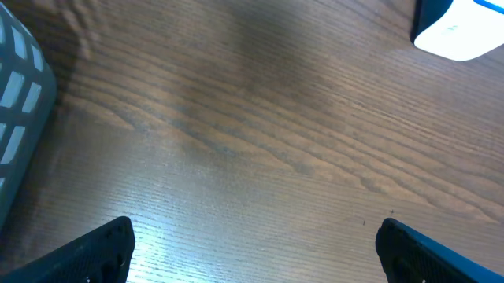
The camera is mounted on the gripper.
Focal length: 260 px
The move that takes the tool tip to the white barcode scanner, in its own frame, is 22.4 cm to the right, 5.8 cm up and 23.3 cm forward.
